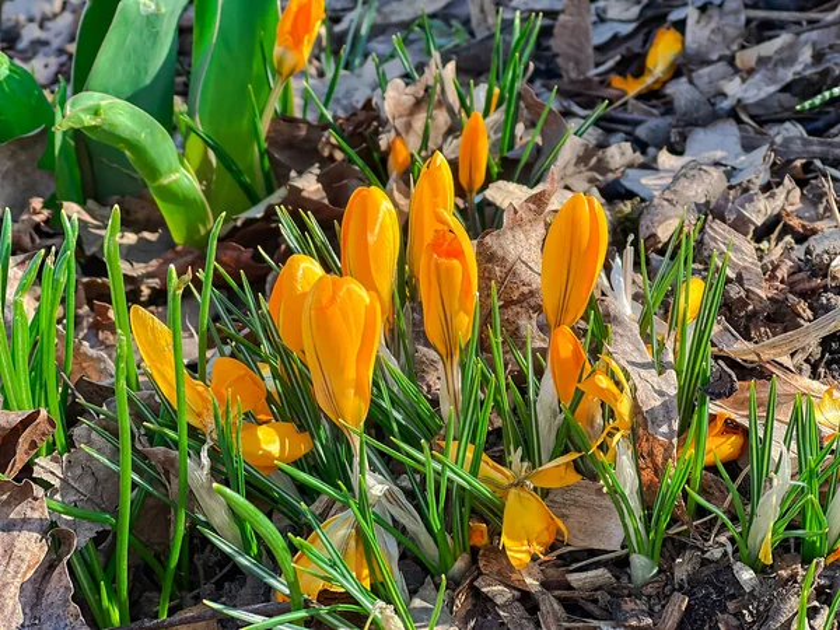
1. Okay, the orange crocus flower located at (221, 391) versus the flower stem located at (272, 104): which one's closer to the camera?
orange crocus flower
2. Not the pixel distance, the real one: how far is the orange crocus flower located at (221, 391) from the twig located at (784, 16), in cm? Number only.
37.5
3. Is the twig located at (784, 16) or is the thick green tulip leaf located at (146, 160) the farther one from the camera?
twig
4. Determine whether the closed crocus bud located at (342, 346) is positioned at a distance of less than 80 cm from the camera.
yes
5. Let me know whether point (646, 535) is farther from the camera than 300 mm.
yes
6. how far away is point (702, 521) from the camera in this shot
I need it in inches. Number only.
16.0
